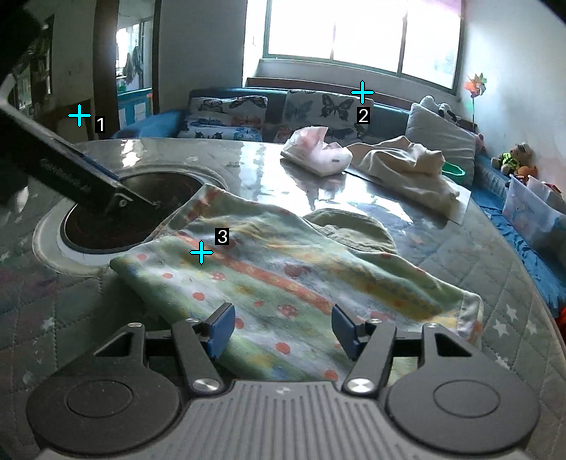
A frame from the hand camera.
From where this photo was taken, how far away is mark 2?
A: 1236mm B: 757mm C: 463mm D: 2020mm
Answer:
D
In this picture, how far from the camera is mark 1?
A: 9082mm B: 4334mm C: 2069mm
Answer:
C
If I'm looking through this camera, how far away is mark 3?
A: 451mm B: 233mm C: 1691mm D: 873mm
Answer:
B
